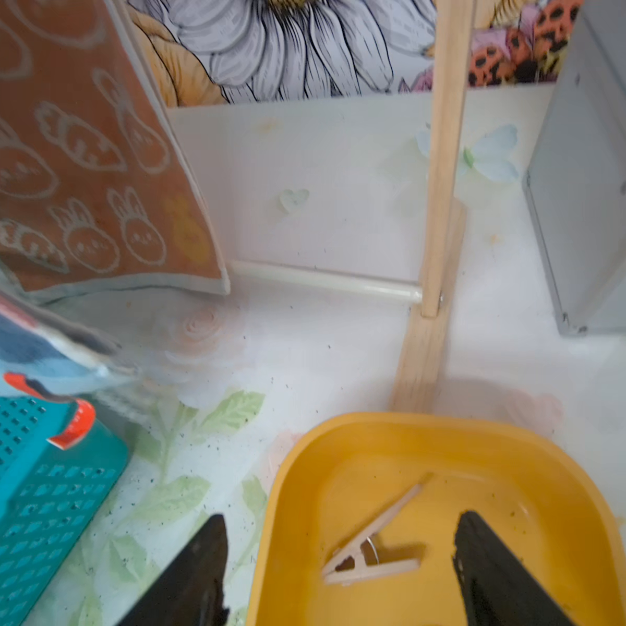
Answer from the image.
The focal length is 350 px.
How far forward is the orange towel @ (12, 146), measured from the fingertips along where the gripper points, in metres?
0.224 m.
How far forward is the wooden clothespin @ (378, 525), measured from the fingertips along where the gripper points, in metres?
0.079 m.
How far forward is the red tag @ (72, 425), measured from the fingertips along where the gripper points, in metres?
0.078 m.
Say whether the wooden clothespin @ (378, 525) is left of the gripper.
Nope.
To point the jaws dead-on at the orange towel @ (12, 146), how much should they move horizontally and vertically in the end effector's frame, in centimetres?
Left by 24.7 cm, up by 8.4 cm.
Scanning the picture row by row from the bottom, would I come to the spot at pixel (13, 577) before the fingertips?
Yep.
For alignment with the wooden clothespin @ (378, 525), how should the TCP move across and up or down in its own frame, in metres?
Right by 0.021 m, down by 0.109 m.
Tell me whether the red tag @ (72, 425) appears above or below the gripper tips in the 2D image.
Above.
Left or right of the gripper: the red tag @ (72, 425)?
Left.
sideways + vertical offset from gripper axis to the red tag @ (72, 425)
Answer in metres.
Left by 0.142 m, down by 0.037 m.
